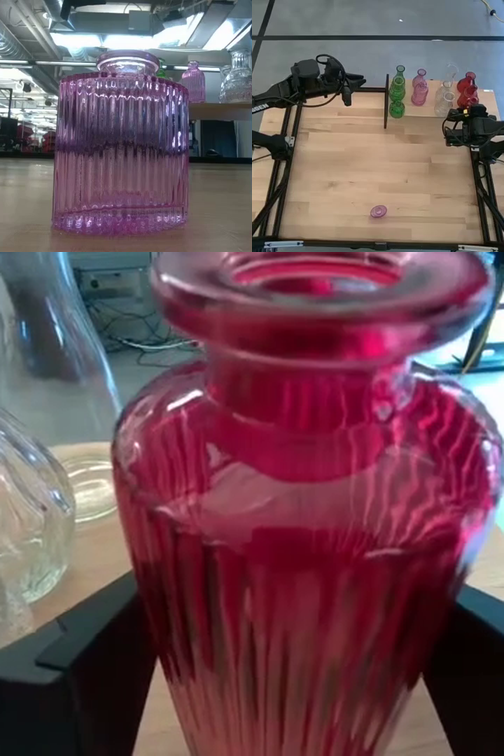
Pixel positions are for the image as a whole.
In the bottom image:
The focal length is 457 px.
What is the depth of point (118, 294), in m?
3.07
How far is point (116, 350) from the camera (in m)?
2.92
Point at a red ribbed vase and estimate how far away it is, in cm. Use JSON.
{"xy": [304, 518], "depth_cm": 5.7}
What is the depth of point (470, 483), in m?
0.06
